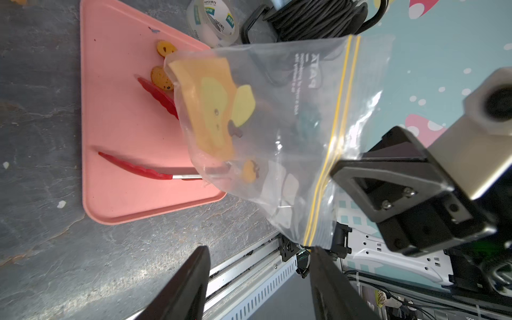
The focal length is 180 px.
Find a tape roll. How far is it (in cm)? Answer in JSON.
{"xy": [201, 15], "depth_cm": 34.2}
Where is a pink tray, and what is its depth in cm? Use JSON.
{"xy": [130, 128], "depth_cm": 26.8}
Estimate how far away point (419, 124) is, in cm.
58.8
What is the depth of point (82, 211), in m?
0.22
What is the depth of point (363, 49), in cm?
11.8
